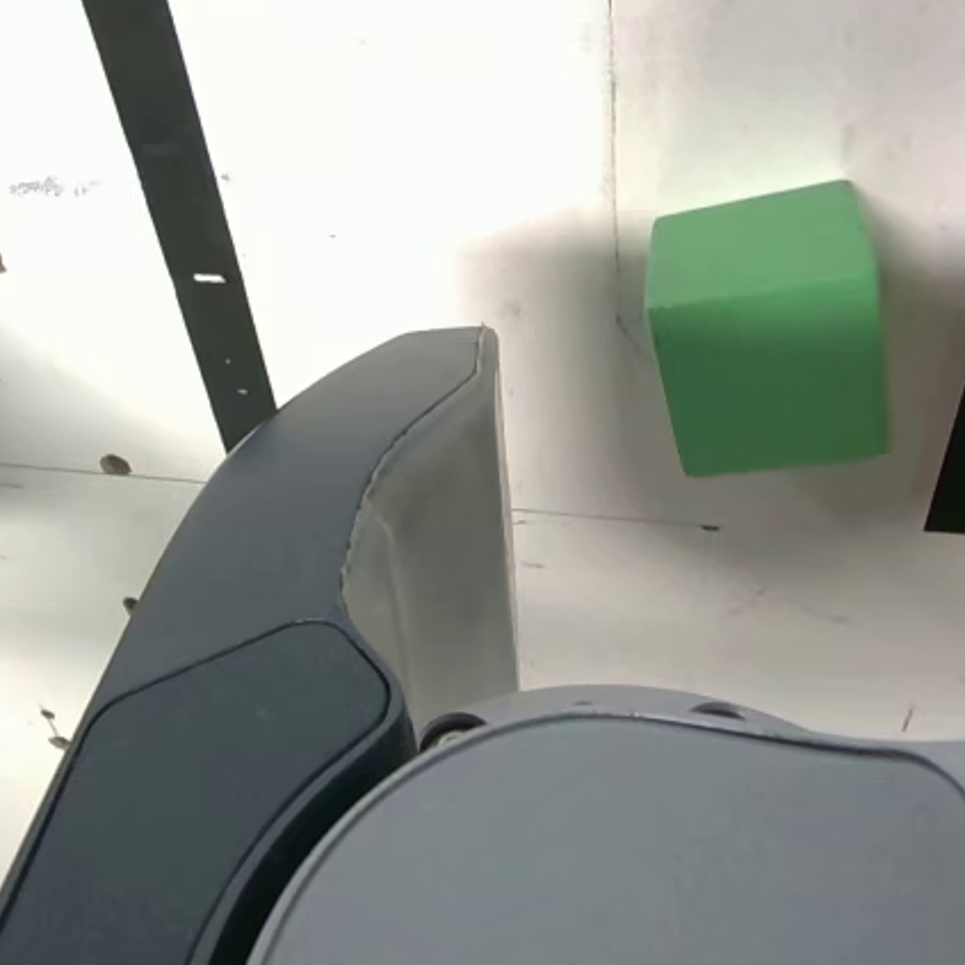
- Quick check: width of the green cube?
- Close to 1.5 inches.
- Whats the length of the green cube
- I'd put the green cube at 2.2 inches.
- How do the strip and the green cube compare, which is closer to the camera?
- The green cube sits closer.
